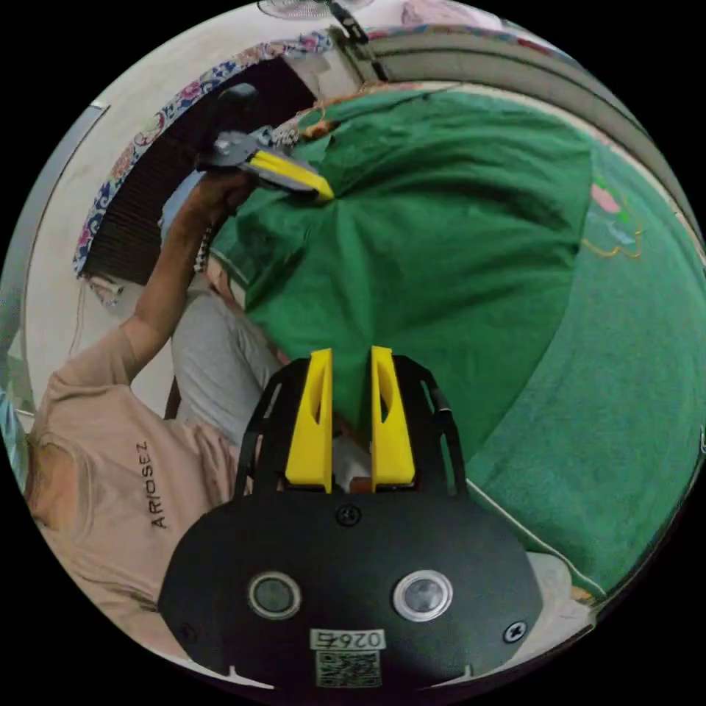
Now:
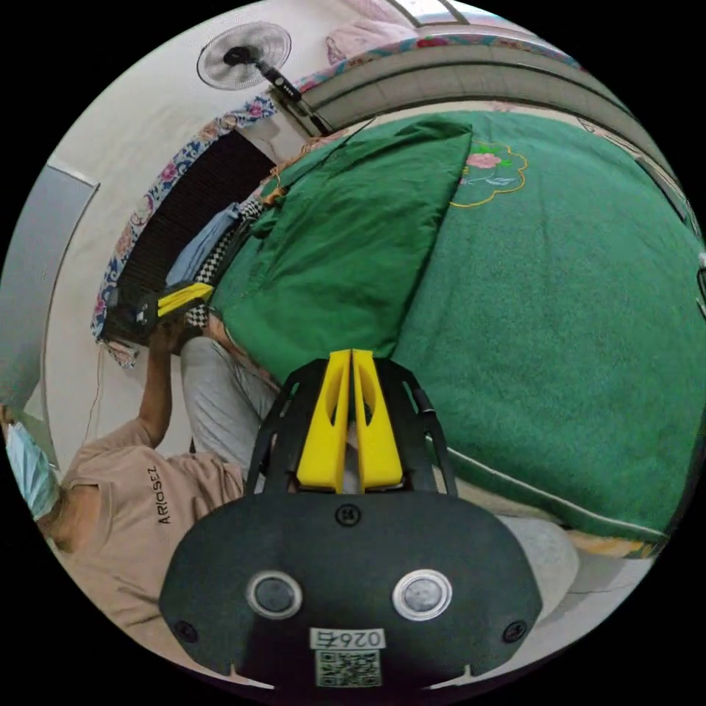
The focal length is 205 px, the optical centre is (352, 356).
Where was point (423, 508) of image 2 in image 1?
on the gripper
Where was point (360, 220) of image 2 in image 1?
[474, 198]
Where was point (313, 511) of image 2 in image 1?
on the gripper
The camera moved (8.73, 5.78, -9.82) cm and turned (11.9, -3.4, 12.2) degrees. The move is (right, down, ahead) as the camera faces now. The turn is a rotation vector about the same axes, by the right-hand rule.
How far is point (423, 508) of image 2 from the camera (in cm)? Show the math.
In image 1: it moves with the camera, so can't triangulate
Depth by eye: about 4.3 cm
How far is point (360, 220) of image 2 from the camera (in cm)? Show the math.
In image 1: (474, 198)
Lens distortion: too large to triangulate
Depth by eye: about 27.2 cm
